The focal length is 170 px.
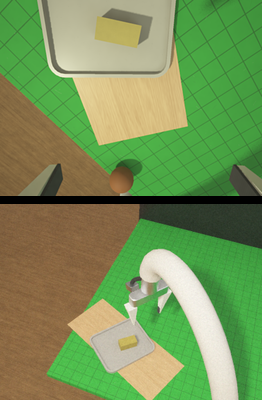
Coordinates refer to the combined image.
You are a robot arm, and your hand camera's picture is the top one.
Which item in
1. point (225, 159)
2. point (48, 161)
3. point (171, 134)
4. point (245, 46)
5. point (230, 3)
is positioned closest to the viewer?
point (230, 3)

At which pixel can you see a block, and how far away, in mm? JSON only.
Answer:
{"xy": [117, 32], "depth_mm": 276}

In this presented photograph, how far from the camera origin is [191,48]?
1.058 feet

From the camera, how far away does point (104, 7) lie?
0.294m

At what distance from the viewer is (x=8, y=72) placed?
33.8 centimetres

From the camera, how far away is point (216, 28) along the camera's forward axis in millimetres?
310

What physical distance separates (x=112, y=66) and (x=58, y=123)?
17.6 cm

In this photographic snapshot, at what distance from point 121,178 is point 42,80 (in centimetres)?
26.3

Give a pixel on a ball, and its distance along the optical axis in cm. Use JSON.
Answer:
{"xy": [121, 179], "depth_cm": 37.8}

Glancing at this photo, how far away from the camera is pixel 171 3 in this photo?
0.283 metres

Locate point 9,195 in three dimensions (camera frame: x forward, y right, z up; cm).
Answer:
(167.2, -116.9, -94.1)

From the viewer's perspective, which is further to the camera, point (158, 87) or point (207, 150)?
point (207, 150)

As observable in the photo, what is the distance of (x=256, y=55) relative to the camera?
12.92 inches

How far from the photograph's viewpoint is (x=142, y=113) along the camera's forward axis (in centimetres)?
37.2

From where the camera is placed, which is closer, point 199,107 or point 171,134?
point 199,107

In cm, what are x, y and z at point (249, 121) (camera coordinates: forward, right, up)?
(38.1, 26.0, -5.2)

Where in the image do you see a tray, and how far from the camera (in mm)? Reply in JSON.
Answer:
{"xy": [103, 57], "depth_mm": 325}

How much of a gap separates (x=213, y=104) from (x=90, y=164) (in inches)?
55.53

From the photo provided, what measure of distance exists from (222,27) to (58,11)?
11.26 inches

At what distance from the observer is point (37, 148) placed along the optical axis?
1.470 m
